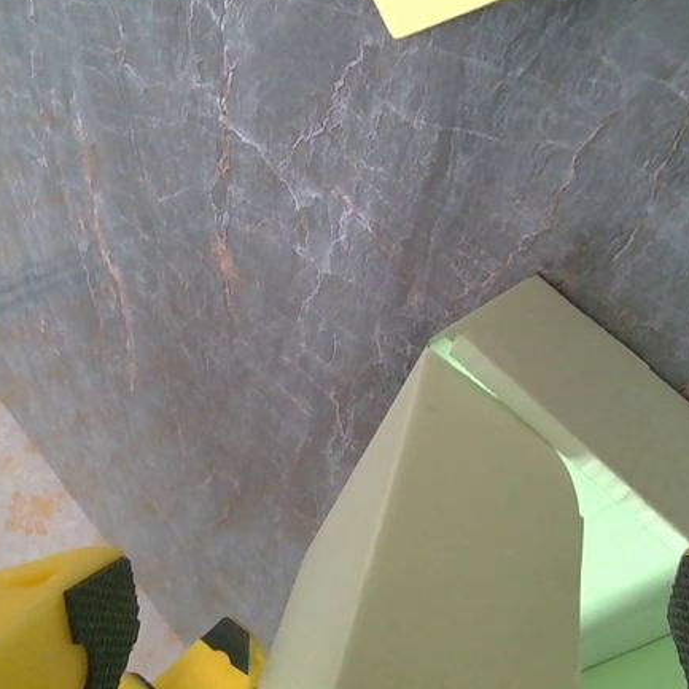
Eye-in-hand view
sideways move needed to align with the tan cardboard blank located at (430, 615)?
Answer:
0.5 centimetres to the right.
